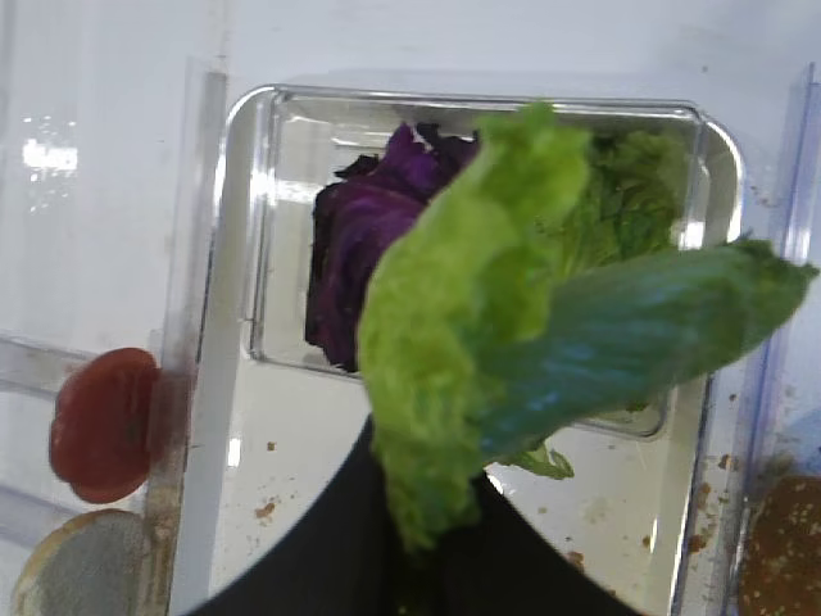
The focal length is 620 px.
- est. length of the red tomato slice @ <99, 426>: 8 cm.
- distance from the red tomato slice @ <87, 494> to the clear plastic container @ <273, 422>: 10 cm.
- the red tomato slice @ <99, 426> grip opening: 5 cm.
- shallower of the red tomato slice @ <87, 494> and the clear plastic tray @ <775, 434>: The clear plastic tray.
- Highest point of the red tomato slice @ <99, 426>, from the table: 7 cm.
